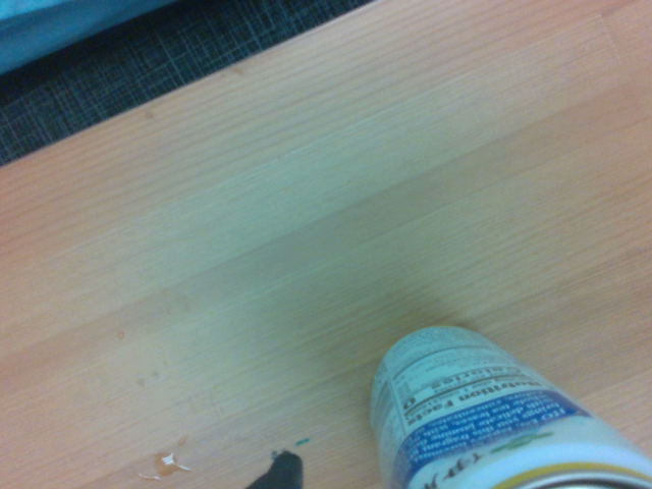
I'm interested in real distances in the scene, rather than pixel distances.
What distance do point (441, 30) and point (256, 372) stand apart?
142 mm

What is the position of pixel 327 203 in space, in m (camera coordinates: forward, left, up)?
(0.226, 0.000, 0.013)

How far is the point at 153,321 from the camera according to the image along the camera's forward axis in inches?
8.92

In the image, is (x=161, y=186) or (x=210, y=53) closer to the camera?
(x=161, y=186)

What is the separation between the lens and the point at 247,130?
0.743 ft

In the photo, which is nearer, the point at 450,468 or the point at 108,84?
the point at 450,468

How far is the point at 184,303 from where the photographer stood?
0.226 metres

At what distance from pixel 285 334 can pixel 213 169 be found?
66mm

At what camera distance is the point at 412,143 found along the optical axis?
225 millimetres

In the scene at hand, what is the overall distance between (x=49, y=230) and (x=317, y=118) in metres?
0.106

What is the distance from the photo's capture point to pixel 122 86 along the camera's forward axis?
26.21 inches

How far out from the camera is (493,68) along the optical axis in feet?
0.739

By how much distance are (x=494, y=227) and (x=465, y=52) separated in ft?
0.212

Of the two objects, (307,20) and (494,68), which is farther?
(307,20)

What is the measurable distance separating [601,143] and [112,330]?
190 mm

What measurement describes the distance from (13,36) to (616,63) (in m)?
0.418

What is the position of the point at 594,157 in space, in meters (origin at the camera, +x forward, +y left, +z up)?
(0.224, -0.096, 0.029)

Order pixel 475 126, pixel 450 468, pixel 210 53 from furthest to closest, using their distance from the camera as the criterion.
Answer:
pixel 210 53 > pixel 475 126 > pixel 450 468

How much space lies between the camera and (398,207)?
0.739ft

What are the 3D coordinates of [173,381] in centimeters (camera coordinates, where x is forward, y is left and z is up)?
(22.8, 5.6, -5.2)

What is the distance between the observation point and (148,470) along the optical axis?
228 millimetres

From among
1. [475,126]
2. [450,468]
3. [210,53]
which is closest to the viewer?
[450,468]

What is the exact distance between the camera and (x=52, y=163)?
22.8cm
